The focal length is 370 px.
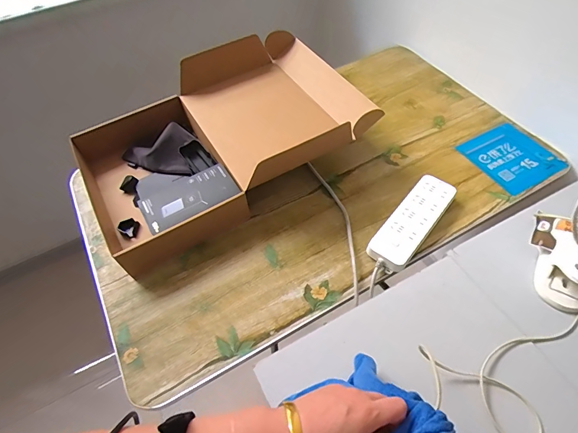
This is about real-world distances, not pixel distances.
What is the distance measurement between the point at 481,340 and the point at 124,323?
1.937 ft

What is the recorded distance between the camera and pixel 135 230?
741mm

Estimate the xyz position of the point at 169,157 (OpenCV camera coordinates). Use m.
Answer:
(-0.261, -0.128, 0.802)

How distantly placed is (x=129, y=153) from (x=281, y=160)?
40.4 cm

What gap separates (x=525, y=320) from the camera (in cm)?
58.8

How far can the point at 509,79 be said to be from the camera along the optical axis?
144.4 cm

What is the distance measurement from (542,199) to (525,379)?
38.1 centimetres

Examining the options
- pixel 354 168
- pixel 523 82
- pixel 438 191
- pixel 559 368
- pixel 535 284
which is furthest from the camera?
pixel 523 82

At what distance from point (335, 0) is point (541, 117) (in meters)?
0.927

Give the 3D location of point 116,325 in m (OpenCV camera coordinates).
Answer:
(-0.301, 0.190, 0.641)

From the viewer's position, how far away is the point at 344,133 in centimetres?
71.1

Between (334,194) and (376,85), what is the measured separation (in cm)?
41.0

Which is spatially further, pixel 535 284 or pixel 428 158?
pixel 428 158

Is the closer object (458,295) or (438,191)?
(458,295)

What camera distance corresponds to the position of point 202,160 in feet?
2.678

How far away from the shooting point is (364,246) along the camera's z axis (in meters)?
0.704

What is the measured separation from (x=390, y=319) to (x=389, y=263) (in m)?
0.103

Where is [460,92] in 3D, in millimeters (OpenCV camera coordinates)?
(451, -328, 968)

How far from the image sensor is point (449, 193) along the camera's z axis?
2.402 feet

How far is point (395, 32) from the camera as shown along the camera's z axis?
4.897ft

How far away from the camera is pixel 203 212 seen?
67.7 cm

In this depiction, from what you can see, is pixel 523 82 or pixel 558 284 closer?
pixel 558 284

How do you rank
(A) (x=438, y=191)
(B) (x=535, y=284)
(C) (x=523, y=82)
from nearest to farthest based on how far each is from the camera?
(B) (x=535, y=284) < (A) (x=438, y=191) < (C) (x=523, y=82)
